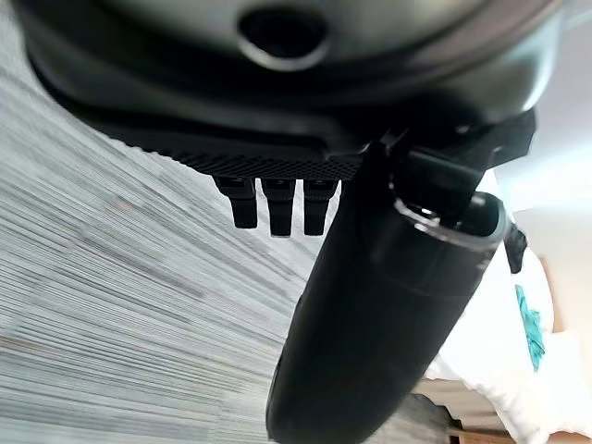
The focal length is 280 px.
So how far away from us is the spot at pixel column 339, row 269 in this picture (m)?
0.071 m.
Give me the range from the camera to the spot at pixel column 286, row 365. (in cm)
9.2 cm.
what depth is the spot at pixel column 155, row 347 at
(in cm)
64.0 cm.
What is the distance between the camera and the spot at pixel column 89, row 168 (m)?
0.595 m.
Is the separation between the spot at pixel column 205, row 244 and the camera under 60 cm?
No.
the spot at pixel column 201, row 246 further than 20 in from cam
Yes.
